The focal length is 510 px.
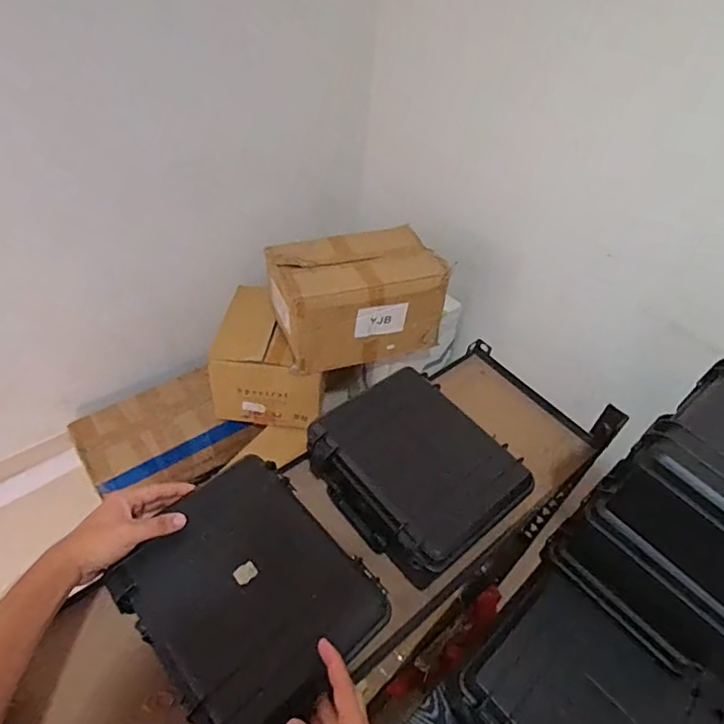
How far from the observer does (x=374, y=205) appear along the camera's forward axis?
6.180ft

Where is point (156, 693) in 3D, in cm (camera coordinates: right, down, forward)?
(-24.3, 39.2, 60.6)

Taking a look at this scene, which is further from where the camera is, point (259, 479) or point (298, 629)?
point (259, 479)

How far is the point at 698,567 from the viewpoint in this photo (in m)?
0.64

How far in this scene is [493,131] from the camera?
1616 mm

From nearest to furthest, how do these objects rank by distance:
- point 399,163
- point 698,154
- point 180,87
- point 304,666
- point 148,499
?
point 304,666
point 148,499
point 698,154
point 180,87
point 399,163

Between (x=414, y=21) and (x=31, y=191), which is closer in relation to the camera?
(x=31, y=191)

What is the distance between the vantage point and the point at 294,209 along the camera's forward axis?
185.1cm

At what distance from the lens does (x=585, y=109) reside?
1.43m

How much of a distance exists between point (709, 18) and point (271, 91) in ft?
3.72

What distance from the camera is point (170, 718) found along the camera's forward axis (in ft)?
1.93

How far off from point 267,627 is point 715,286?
128.9 cm

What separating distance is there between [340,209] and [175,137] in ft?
2.08

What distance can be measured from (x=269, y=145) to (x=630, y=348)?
1.28m

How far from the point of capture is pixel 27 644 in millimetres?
471

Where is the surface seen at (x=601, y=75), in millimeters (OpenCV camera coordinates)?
(640, -765, 1368)

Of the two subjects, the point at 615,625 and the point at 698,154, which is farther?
the point at 698,154

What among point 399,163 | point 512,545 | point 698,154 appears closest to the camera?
point 512,545

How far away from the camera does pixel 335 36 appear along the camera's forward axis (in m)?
1.55

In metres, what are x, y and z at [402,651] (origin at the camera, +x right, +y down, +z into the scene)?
(0.070, 0.501, 0.886)

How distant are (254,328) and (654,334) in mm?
1136

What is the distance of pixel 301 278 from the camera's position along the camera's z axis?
132.8 centimetres

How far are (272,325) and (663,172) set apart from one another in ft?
3.71
